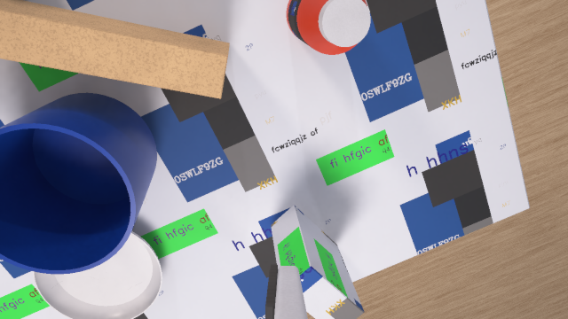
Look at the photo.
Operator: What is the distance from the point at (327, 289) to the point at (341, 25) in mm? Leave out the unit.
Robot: 204
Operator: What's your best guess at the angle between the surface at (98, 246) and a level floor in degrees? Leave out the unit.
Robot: 89
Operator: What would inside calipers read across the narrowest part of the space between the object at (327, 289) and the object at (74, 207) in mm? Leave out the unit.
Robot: 124
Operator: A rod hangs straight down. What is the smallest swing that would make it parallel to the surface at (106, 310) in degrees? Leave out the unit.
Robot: 49
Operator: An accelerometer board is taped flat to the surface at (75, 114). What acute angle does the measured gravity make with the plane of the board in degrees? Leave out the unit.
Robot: 1
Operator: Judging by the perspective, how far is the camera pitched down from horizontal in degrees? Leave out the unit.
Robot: 68
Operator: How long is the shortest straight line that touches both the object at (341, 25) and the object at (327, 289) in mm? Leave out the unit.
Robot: 159
